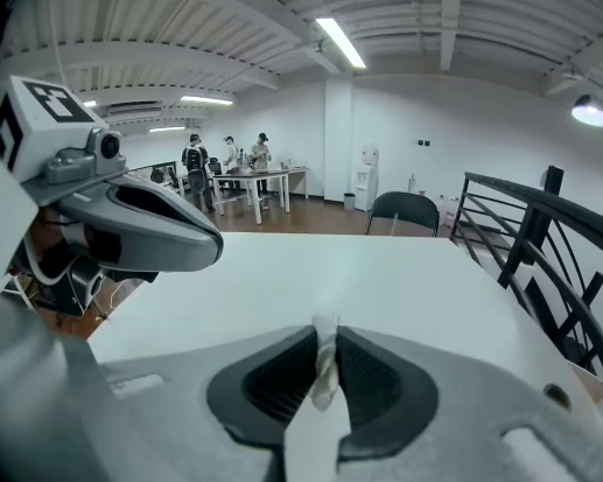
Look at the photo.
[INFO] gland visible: No
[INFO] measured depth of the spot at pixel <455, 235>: 1.7 m
